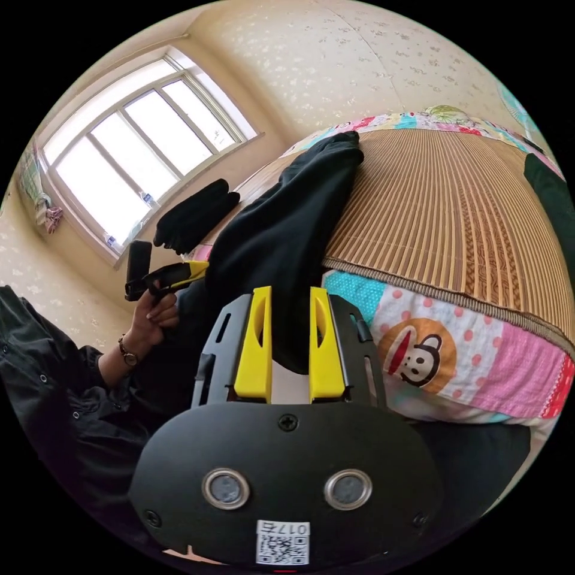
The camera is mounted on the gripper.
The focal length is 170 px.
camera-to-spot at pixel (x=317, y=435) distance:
41 mm
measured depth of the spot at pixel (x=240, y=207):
635 mm
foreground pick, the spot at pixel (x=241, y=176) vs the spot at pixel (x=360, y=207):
The spot at pixel (x=360, y=207)
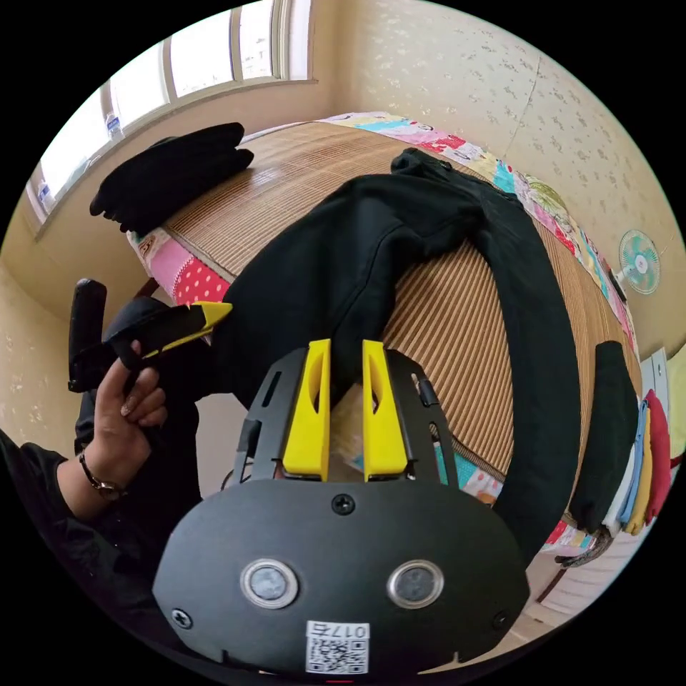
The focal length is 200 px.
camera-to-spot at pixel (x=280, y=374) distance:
96 mm
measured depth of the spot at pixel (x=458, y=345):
210 mm
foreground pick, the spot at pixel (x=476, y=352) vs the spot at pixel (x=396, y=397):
The spot at pixel (x=396, y=397)
